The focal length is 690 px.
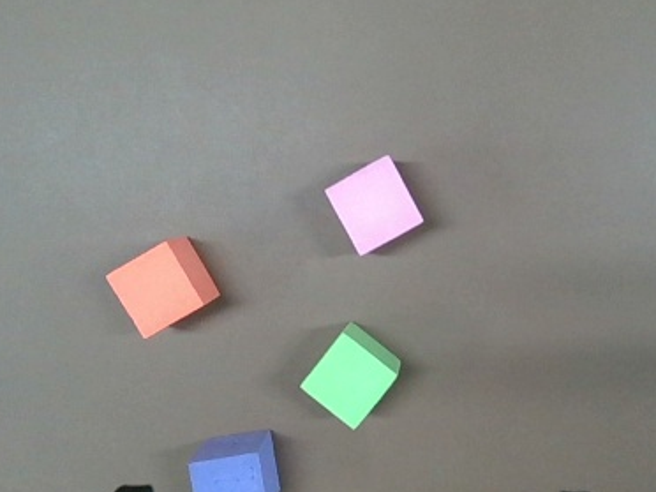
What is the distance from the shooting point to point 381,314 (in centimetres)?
62.9

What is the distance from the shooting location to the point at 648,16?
0.59m

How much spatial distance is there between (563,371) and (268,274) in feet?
0.94

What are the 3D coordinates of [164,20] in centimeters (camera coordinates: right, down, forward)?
(-14.3, -20.0, 63.1)

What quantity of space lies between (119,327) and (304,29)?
0.32 m

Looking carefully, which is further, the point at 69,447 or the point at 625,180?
the point at 69,447

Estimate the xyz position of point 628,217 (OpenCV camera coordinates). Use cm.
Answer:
(27.4, -2.6, 60.0)

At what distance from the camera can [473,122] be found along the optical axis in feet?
2.00

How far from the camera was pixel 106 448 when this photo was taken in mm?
665

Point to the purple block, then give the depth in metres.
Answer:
(231, 478), 0.593 metres

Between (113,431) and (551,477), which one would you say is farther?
(113,431)

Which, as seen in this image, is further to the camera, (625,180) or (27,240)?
(27,240)

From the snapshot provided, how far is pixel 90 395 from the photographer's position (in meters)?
0.66

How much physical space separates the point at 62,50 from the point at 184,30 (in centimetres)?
11.1

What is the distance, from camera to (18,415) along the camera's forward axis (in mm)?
672

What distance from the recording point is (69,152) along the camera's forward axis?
649mm

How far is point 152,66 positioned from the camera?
63.5 cm

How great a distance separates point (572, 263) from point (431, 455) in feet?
0.73
